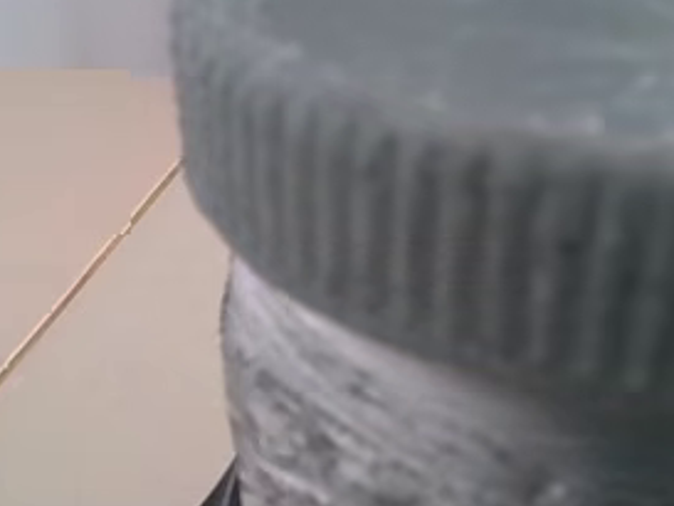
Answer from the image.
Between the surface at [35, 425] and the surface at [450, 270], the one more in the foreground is the surface at [450, 270].
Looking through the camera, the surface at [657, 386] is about 4.9 centimetres away.
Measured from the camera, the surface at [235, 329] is 6.5 centimetres away.
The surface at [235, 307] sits 6.5 centimetres from the camera.
